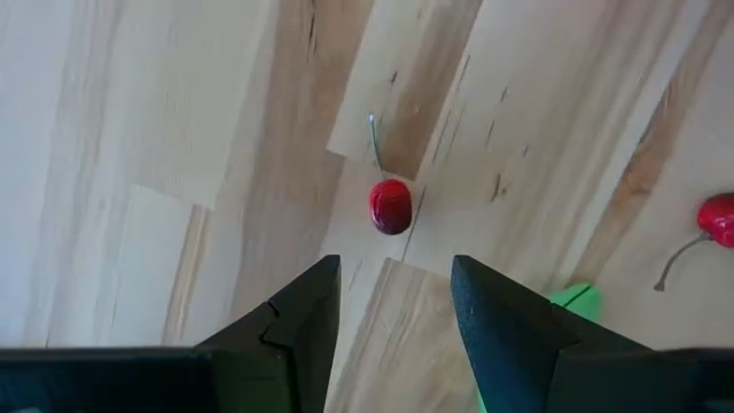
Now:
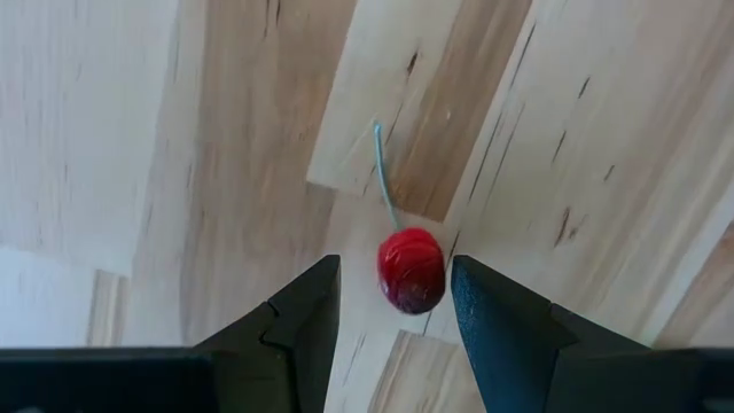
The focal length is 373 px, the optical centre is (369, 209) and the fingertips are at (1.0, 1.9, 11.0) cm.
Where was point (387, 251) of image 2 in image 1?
[376, 193]
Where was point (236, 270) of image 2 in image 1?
[280, 208]
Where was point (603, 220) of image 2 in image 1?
[524, 184]
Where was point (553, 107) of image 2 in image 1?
[484, 107]
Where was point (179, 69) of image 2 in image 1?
[256, 80]
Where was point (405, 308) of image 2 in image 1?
[385, 229]
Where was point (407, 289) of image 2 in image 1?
[387, 216]
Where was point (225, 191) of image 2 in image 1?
[276, 155]
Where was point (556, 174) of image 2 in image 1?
[489, 152]
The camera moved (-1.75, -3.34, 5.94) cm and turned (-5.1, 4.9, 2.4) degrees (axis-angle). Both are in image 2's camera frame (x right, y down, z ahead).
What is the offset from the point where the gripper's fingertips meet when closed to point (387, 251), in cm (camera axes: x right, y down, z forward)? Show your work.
In image 1: (376, 193)
Lens distortion: small
Without the rotation = (376, 193) rotated by (5.1, -4.9, -2.4) degrees = (343, 160)
Shift in y = 160 - 251 = -91 px
Pixels from centre = 160 - 209 = -49 px
Depth = (focal length · move down - pixels from centre · move ahead) / shift = (373 · (-3.34) - (-49) · 5.94) / (-91) = (-1245.82 - (-291.06)) / (-91) = -954.76 / (-91) = 10.5 cm
Right of the camera = (x - centre x) · depth / focal length = (387 - 369) · 10.5 / 373 = 0.5 cm
Down from the camera = (y - centre y) · depth / focal length = (251 - 209) · 10.5 / 373 = 1.2 cm
Offset = (right, down, depth) - fingertips = (0.5, 1.2, 10.5) - (1.0, 1.9, 11.0) = (-0.5, -0.7, -0.5) cm
Between the fingers? yes
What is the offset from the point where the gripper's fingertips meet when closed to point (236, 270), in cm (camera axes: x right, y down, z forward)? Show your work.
In image 1: (280, 208)
Lens distortion: small
Without the rotation = (280, 208) rotated by (5.1, -4.9, -2.4) degrees = (244, 179)
Shift in y = 179 - 270 = -91 px
Pixels from centre = 179 - 209 = -30 px
Depth = (focal length · move down - pixels from centre · move ahead) / shift = (373 · (-3.34) - (-30) · 5.94) / (-91) = (-1245.82 - (-178.2)) / (-91) = -1067.62 / (-91) = 11.7 cm
Right of the camera = (x - centre x) · depth / focal length = (236 - 369) · 11.7 / 373 = -4.2 cm
Down from the camera = (y - centre y) · depth / focal length = (270 - 209) · 11.7 / 373 = 1.9 cm
Offset = (right, down, depth) - fingertips = (-4.2, 1.9, 11.7) - (1.0, 1.9, 11.0) = (-5.2, 0.0, 0.7) cm
Between the fingers? no
